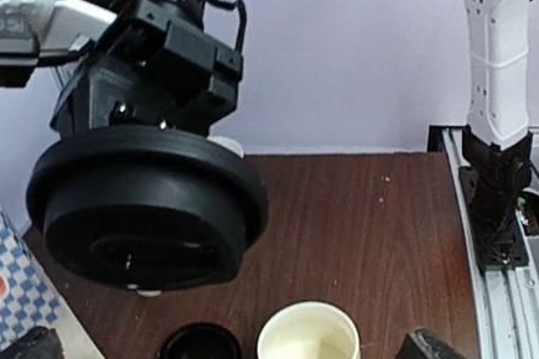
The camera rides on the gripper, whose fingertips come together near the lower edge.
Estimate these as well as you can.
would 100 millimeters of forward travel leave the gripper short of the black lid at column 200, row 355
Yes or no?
yes

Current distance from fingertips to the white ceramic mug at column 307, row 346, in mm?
348 millimeters

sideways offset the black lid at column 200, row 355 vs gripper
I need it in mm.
left 33 millimeters

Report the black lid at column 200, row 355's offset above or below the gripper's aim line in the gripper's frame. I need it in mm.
down 297 millimeters

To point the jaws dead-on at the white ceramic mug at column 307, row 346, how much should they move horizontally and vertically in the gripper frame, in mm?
right 80 millimeters / down 267 millimeters

